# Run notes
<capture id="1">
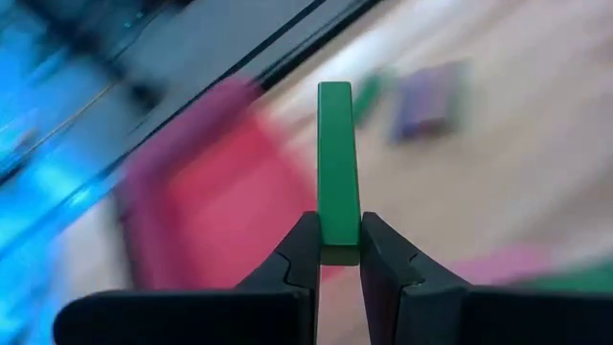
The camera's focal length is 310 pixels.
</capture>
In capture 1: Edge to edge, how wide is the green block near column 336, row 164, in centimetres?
I'd put it at 1.5 centimetres.
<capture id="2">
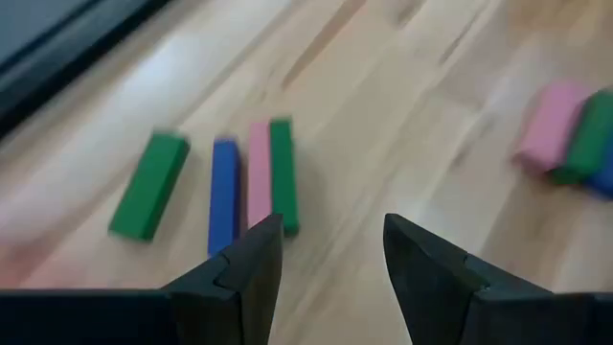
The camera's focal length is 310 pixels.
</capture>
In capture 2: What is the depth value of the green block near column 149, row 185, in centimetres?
Roughly 19.5 centimetres.
